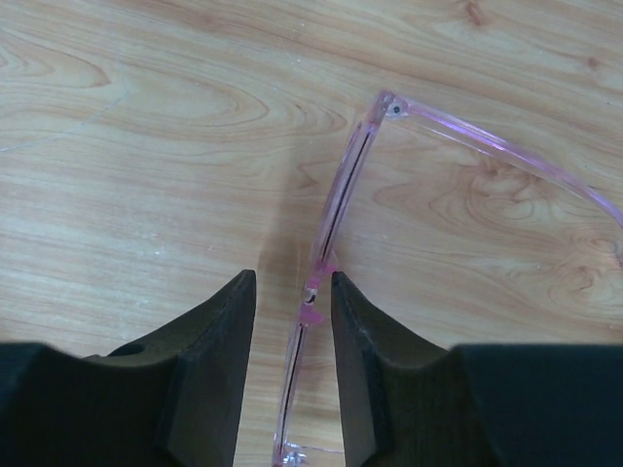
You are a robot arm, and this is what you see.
> Depth to the surface at (495, 195), please.
163 mm
> Depth to the surface at (159, 124), please.
150 mm
> Depth to the surface at (259, 57), please.
148 mm
> Depth to the surface at (201, 155), please.
153 mm
> Depth to the surface at (47, 213), please.
153 mm
> Depth to the surface at (445, 87), please.
154 mm
> how far away is the surface at (96, 61) from the camera in this shot
144 mm
> how far between the surface at (159, 124) and the surface at (47, 213)
59 mm
